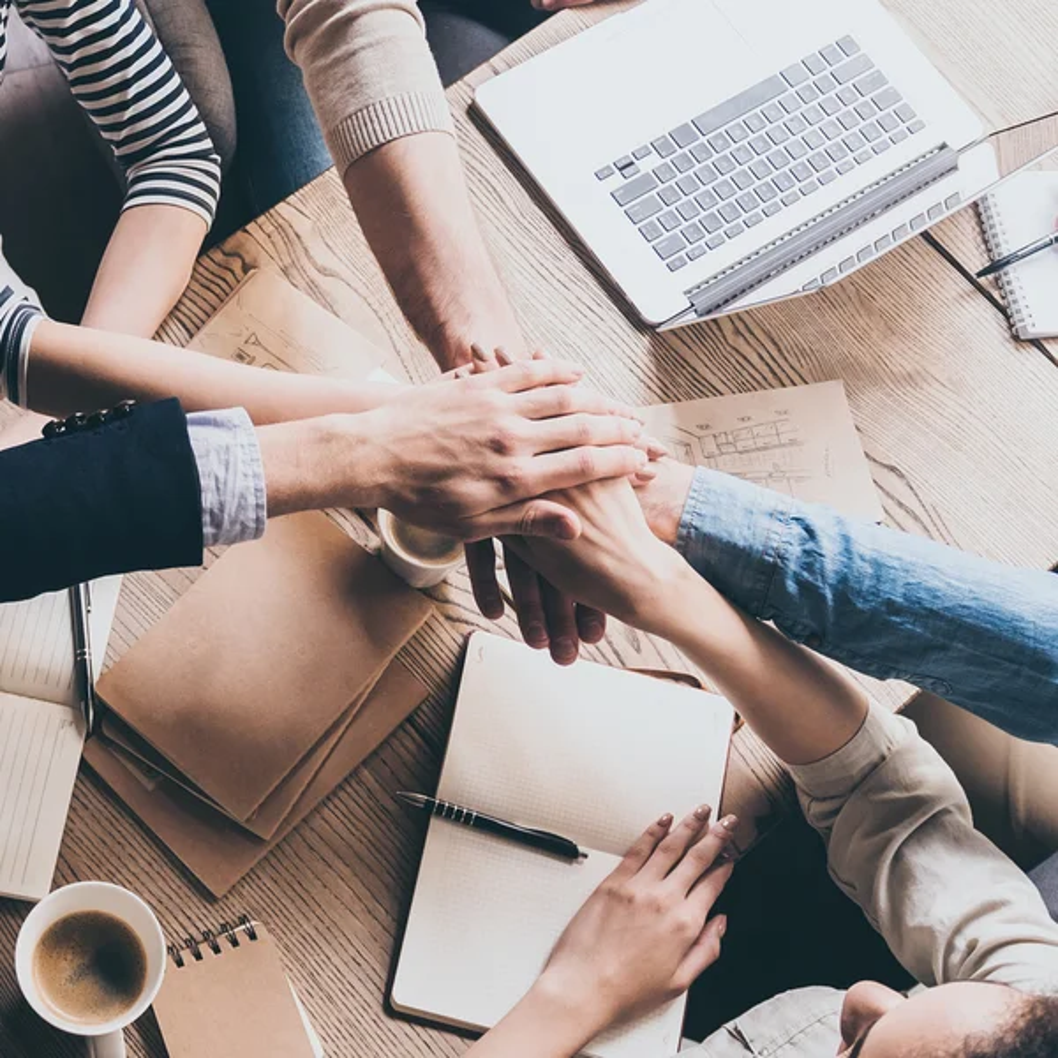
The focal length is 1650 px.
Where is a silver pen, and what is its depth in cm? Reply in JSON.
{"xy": [83, 653], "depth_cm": 123.9}
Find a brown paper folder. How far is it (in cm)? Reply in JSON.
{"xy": [223, 834], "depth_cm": 122.4}
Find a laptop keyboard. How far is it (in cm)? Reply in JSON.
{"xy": [759, 154], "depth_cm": 138.9}
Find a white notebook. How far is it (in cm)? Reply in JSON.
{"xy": [561, 789], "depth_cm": 127.1}
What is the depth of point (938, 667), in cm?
128.7
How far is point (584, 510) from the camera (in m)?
1.314
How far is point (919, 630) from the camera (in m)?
1.276
